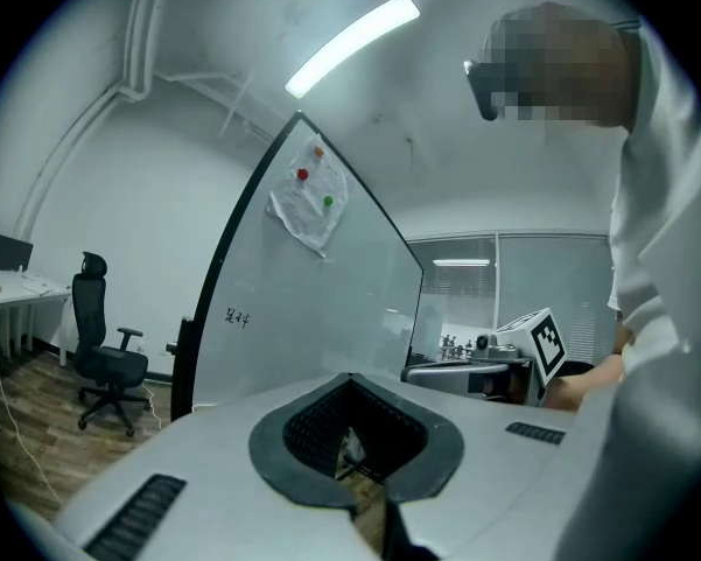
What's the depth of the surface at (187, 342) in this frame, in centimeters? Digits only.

22.5

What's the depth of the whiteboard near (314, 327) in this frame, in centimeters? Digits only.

46.4

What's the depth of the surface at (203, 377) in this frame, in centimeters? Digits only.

24.5

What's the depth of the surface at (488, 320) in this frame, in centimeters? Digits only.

139.6

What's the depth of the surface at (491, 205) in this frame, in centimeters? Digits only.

162.5

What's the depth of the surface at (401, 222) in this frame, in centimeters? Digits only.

228.9

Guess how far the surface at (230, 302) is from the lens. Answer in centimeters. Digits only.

29.4

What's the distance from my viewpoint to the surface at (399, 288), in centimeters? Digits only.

91.2

